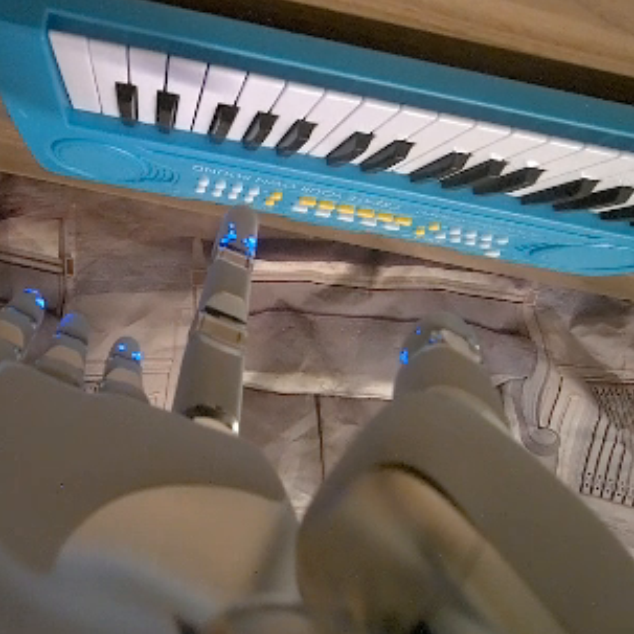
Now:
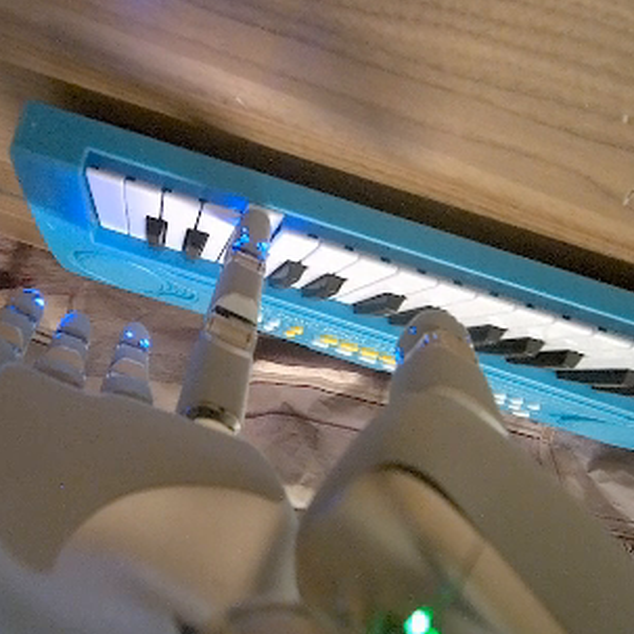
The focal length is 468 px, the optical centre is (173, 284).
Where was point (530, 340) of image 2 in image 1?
[492, 162]
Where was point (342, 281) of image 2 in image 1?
[312, 127]
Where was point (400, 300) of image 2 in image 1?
[369, 138]
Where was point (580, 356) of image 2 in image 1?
[539, 172]
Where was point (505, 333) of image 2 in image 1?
[469, 159]
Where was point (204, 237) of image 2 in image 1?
[174, 99]
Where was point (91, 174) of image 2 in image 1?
[54, 39]
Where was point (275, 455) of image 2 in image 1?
[273, 349]
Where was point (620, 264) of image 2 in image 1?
[571, 69]
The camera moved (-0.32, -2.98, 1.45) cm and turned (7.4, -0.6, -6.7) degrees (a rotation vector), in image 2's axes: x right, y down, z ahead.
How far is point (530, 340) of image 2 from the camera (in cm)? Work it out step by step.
In image 1: (492, 162)
Lens distortion: small, but non-square pixels can throw off triangulation
Depth by eye ≈ 20.7 cm
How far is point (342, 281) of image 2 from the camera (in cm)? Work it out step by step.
In image 1: (312, 127)
Lens distortion: small, but non-square pixels can throw off triangulation
Depth by eye ≈ 20.9 cm
